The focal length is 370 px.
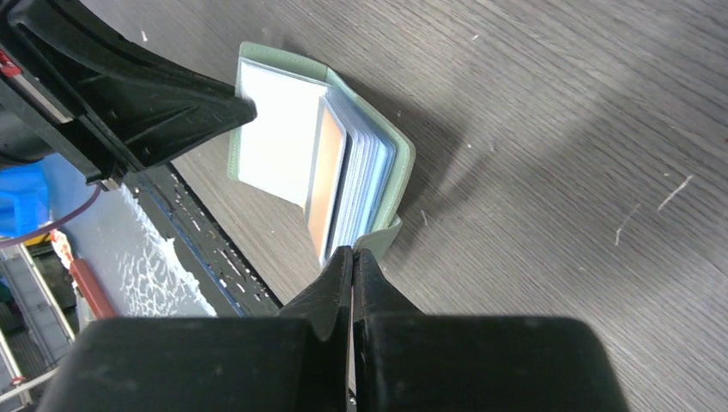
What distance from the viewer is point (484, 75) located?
17.5cm

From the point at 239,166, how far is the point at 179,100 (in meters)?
0.063

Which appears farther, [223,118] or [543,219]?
[223,118]

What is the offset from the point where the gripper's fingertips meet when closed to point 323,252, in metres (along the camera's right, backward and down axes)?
(-0.018, -0.069, 0.007)

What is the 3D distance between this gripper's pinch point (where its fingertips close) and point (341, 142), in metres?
0.061

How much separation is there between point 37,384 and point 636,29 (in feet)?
13.442

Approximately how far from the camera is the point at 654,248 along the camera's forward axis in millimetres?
153

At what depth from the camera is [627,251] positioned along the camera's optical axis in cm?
15.9

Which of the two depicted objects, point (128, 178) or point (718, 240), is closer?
point (718, 240)

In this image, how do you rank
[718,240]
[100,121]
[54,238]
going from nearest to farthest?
[718,240] < [100,121] < [54,238]

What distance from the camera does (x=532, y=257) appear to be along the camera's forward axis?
0.186 meters

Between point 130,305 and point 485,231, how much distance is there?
654mm

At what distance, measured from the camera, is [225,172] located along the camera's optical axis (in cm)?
33.8

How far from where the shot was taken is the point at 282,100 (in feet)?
0.770

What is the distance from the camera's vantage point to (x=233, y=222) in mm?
355

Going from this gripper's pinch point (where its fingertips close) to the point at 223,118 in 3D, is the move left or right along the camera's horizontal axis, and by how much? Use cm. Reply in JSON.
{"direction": "left", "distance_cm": 8.6}

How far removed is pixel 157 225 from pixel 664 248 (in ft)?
1.597

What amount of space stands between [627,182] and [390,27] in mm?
136

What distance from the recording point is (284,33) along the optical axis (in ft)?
0.806

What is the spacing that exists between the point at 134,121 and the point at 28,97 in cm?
5.1

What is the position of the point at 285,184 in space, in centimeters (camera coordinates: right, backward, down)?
(-5.3, -26.5, -1.9)

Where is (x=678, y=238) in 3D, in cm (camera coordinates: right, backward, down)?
(12.7, -14.7, 1.1)

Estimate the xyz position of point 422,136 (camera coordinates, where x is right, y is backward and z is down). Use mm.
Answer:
(35, -204, -41)

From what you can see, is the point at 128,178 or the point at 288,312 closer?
the point at 288,312

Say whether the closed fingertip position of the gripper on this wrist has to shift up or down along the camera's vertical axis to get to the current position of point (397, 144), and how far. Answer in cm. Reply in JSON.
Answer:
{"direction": "up", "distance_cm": 5.0}

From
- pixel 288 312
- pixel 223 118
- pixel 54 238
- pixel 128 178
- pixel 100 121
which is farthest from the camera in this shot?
pixel 54 238

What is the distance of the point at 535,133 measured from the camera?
0.168m
